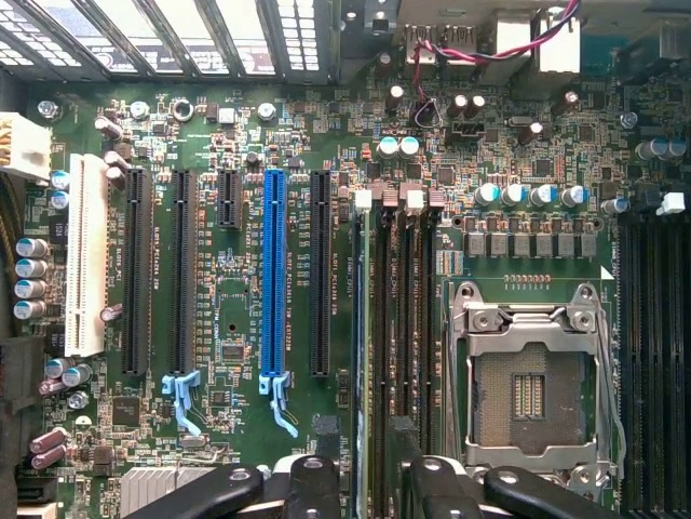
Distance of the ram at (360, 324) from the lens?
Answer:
Close to 187 mm.
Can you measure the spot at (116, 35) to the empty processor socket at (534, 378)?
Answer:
Around 226 mm, point to point.
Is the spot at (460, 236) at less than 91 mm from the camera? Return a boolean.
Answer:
false
